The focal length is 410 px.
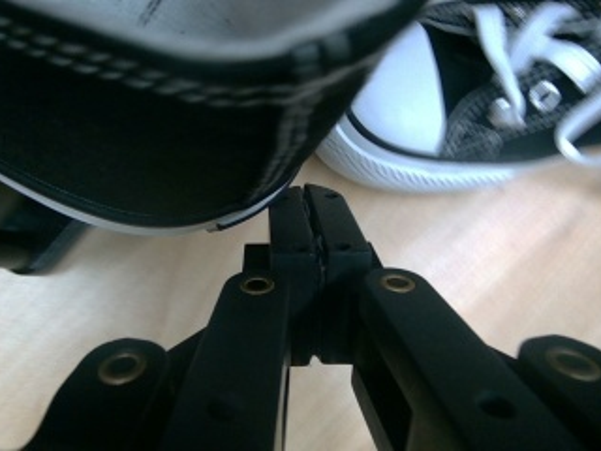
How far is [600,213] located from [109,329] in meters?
0.25

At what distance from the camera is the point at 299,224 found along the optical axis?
101mm

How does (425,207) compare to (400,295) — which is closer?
(400,295)

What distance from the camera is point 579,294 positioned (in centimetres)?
20.8

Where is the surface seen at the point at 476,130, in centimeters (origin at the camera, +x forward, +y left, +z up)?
(16.5, -6.9, 3.7)

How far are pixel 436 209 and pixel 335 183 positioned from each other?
2.05 inches

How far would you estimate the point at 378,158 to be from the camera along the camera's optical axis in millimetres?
170

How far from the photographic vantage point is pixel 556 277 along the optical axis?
0.21 m

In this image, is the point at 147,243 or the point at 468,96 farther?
the point at 147,243

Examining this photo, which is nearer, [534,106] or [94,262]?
[534,106]

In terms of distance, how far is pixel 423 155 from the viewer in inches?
6.66

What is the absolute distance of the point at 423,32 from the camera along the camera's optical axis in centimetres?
16.6

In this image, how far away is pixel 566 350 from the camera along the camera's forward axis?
0.210 ft

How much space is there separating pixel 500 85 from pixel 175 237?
15.5 cm

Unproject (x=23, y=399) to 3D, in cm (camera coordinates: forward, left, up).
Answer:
(18.9, 13.6, -8.5)

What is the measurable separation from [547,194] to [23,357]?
10.75 inches

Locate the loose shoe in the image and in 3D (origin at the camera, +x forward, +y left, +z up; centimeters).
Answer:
(474,104), at (16.1, -6.6, 4.7)

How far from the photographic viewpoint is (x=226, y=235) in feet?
0.66
